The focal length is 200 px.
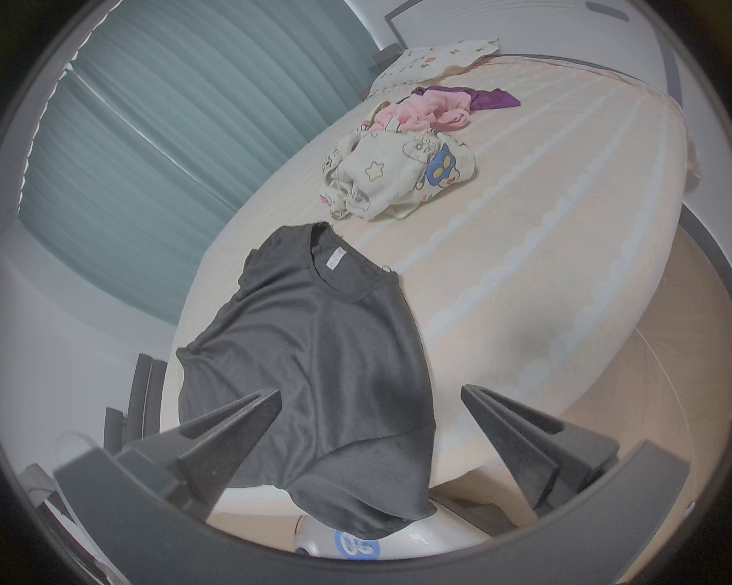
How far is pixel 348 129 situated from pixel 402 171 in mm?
691

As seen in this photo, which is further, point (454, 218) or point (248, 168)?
point (248, 168)

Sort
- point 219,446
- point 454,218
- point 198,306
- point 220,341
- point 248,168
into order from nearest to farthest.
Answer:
point 219,446 → point 454,218 → point 220,341 → point 198,306 → point 248,168

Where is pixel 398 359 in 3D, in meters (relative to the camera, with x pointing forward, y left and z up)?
(0.152, -0.027, -0.053)

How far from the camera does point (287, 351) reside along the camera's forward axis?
22.9cm

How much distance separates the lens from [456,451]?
112 millimetres

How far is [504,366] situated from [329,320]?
0.171 metres

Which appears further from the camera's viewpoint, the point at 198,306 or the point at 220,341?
the point at 198,306

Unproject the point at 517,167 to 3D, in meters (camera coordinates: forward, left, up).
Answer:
(0.181, -0.189, 0.157)

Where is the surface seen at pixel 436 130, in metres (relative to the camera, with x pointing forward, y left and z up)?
(0.190, -0.087, 0.197)

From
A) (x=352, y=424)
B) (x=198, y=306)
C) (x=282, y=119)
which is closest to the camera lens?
(x=352, y=424)

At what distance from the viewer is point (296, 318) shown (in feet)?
0.815

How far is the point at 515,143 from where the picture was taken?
0.198 metres

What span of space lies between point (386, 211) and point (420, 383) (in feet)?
0.702

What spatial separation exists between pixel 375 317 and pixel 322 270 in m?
0.120

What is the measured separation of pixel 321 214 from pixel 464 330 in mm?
328

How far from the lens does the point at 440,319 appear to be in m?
0.160

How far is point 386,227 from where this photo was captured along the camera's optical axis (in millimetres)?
250

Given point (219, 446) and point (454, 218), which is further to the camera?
point (454, 218)

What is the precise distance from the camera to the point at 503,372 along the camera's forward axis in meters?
0.117

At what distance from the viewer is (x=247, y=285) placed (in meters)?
0.362

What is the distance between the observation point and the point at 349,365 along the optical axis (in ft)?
0.569

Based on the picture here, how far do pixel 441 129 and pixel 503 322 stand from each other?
366 millimetres
